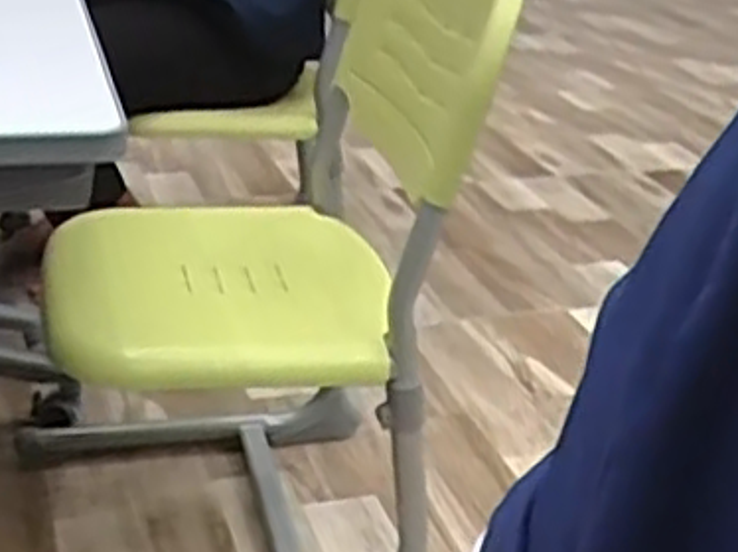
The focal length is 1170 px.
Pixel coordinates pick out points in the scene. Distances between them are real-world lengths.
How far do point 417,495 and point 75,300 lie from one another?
39.2 cm

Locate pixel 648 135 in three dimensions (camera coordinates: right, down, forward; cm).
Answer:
(54.4, -27.4, 232.4)

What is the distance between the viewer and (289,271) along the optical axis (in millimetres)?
1200

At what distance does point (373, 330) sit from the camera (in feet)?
3.705

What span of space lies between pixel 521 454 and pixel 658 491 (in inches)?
51.30

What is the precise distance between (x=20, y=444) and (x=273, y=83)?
1.972 ft

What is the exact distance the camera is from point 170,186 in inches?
80.88

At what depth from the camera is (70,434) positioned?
145.0cm

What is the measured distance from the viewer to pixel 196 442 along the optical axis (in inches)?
57.71

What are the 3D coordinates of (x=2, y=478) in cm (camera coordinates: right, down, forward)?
(-44.5, 24.6, 138.9)

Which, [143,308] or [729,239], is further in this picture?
[143,308]

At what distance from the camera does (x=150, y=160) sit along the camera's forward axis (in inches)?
75.77

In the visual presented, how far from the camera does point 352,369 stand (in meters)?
1.113

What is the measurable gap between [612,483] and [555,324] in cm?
154.7

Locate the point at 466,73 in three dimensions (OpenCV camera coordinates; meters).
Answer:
(0.076, -0.158, 0.931)

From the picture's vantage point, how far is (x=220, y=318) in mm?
1139

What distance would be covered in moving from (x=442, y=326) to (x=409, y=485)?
1.851 ft

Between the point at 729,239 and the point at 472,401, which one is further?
the point at 472,401

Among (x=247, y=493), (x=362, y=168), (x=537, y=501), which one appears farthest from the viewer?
(x=362, y=168)

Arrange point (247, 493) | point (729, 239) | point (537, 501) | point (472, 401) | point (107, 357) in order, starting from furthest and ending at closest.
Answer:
point (472, 401)
point (247, 493)
point (107, 357)
point (537, 501)
point (729, 239)

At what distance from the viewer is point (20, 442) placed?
1417 millimetres

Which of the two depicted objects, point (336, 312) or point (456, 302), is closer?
point (336, 312)

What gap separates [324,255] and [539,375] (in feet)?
1.848
